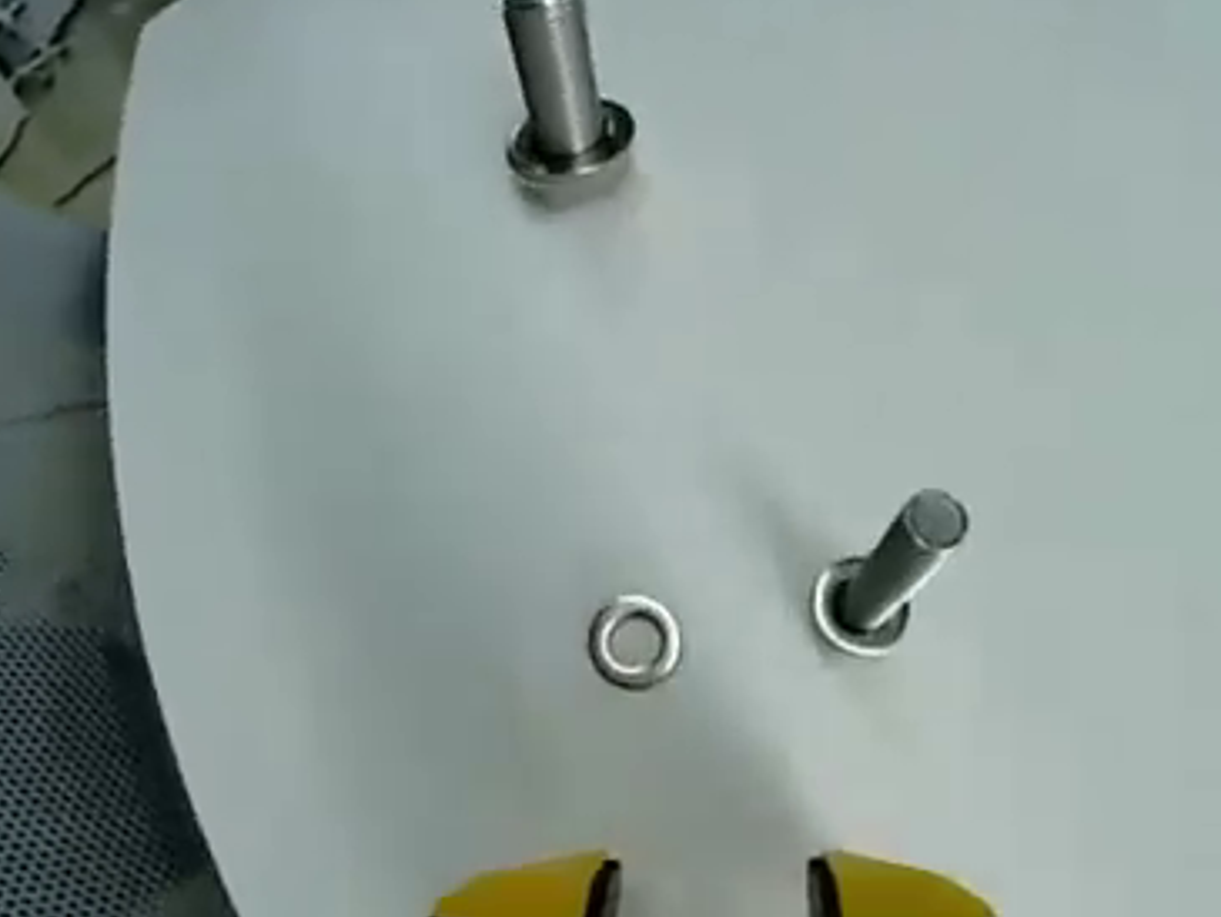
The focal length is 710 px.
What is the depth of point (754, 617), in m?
0.15
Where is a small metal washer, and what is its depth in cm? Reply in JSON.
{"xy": [633, 674], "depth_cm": 14.6}
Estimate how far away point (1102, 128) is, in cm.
20.0
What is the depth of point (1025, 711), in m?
0.14
